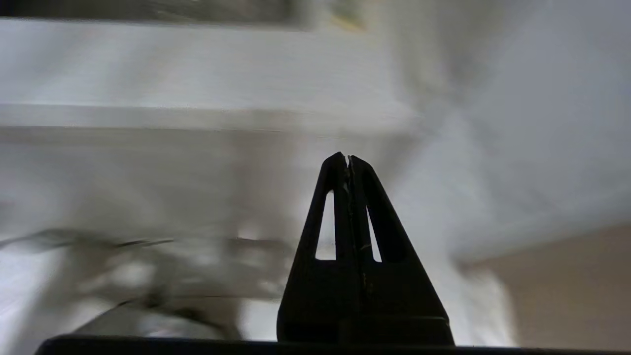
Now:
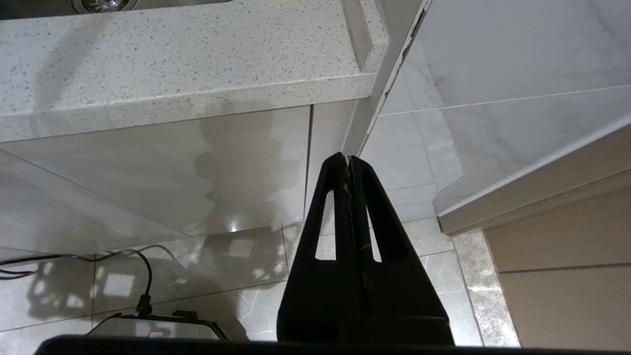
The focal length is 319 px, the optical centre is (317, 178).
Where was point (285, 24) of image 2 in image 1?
[345, 60]
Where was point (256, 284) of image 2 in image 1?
[262, 295]
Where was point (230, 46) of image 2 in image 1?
[293, 74]
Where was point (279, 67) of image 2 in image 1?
[335, 99]
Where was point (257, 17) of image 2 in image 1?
[320, 51]
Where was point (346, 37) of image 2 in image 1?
[400, 80]
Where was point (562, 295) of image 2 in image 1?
out of view
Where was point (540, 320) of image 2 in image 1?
out of view
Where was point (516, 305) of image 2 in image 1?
out of view
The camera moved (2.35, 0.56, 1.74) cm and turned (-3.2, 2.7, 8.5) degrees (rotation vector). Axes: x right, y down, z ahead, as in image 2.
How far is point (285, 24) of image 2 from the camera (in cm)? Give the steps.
In image 1: (345, 60)
Lens distortion: small
Without the rotation = (345, 60) rotated by (3.2, -2.7, -8.5) degrees = (311, 38)
Shift in x = 311 − 285 = 26 px
Pixels from centre = 311 − 317 = -6 px
Depth = (focal length × move right − pixels from centre × move ahead) ÷ shift = (319 × 2.35 − (-6) × 1.74) ÷ 26 = (749.65 − (-10.44)) ÷ 26 = 760.09 ÷ 26 = 29.2 cm
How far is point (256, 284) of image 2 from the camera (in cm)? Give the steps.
In image 1: (262, 295)
Lens distortion: small
Without the rotation = (262, 295) rotated by (3.2, -2.7, -8.5) degrees = (264, 284)
Shift in x = 264 − 256 = 8 px, too small to triangulate
Depth ≈ 102.7 cm
